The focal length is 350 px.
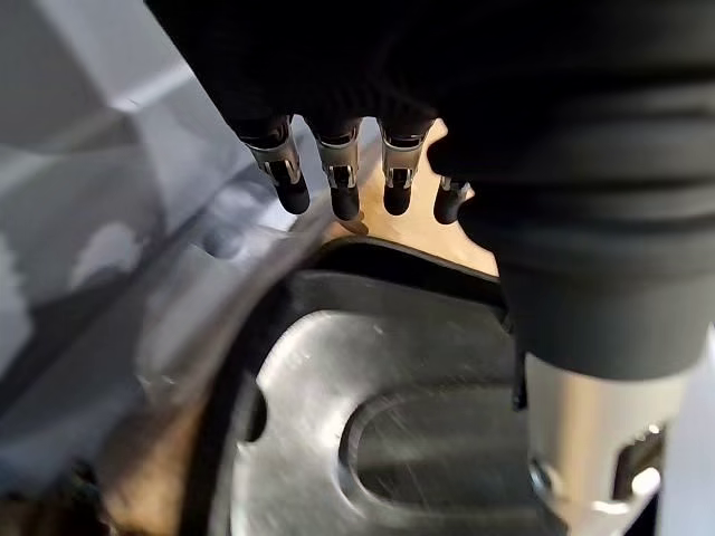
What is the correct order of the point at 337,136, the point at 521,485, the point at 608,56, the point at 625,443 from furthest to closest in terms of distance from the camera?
the point at 521,485 → the point at 337,136 → the point at 625,443 → the point at 608,56

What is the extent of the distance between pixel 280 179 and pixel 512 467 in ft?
0.602

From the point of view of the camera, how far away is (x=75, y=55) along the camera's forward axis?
6.51 inches

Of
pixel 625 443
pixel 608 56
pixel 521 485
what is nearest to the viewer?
pixel 608 56

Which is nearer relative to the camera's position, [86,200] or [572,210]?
[572,210]

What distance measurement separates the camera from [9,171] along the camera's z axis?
0.160 m

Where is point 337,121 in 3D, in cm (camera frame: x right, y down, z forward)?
(-0.7, -4.4, 9.2)

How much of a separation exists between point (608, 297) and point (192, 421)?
0.476 ft

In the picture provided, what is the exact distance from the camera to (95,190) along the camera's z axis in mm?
202

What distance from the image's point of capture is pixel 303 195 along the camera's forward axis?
16.1 cm

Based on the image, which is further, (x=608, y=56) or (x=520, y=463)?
(x=520, y=463)

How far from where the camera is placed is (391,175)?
0.161m

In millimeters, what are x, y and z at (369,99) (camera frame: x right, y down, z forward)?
(1, -40, 74)

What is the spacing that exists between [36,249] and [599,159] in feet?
0.813

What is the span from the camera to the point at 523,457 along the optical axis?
188 mm

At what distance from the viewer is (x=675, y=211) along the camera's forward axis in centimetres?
4.7

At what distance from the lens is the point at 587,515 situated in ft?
0.249

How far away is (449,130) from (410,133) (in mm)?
69

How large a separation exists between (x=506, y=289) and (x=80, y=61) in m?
0.223

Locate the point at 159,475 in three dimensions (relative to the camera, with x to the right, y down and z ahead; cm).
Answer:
(-7.4, 6.7, 12.6)

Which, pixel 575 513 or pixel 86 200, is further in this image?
pixel 86 200

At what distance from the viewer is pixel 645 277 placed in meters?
0.051

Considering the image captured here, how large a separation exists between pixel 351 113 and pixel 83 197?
19.4 centimetres
